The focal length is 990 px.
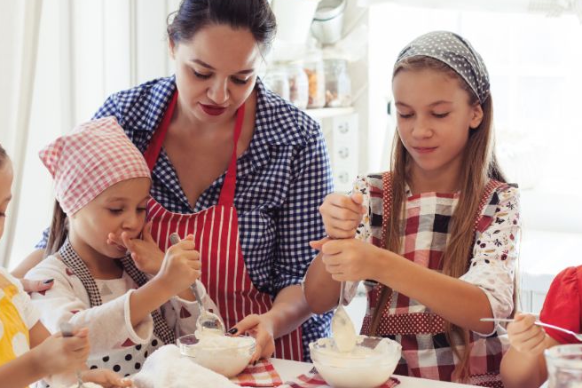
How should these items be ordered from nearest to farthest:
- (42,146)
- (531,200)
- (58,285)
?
(58,285), (42,146), (531,200)

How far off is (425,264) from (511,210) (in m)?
0.20

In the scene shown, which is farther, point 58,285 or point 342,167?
point 342,167

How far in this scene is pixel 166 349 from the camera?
5.22ft

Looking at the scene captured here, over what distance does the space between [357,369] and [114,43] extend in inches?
80.9

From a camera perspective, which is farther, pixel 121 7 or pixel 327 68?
pixel 327 68

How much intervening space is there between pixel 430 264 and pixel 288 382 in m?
0.45

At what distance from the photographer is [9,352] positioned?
64.1 inches

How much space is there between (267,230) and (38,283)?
0.52 metres

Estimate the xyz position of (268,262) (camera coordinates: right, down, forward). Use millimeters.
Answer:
(-49, 148, 2159)

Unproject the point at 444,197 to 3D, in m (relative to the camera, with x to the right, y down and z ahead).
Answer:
(0.31, 0.01, 2.00)

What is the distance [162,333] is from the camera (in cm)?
197

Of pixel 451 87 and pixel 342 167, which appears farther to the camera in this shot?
pixel 342 167

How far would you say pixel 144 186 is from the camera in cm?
195

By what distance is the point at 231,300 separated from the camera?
209 centimetres

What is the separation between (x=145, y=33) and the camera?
11.1 feet

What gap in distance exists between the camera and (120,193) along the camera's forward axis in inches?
75.2

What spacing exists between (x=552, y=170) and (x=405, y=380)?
2609 millimetres

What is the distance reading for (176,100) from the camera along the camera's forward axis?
2.18 meters

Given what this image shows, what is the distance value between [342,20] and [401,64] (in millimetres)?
2250

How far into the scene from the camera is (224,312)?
2.08 m

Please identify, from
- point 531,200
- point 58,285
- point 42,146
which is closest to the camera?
point 58,285

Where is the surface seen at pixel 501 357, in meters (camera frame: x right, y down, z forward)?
(0.41, 0.32, 1.94)
